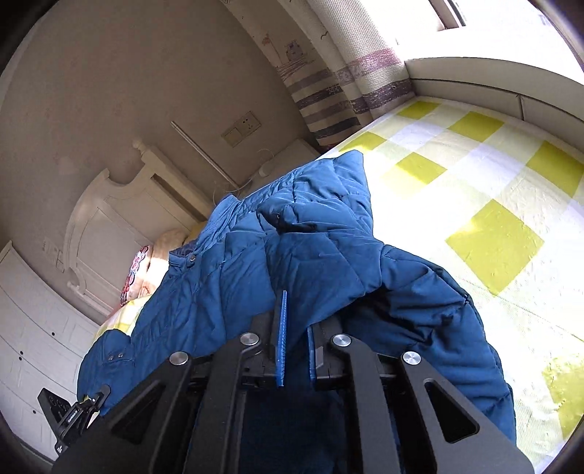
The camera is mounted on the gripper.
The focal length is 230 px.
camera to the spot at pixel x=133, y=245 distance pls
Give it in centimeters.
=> 110.5cm.
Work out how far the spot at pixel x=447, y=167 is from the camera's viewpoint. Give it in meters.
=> 0.165m.
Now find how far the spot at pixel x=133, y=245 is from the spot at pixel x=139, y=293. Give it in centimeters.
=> 42.1cm.
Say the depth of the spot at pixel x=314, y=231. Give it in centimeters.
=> 15.0cm.
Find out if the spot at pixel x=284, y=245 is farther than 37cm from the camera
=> No.
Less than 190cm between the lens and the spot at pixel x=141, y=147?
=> Yes.
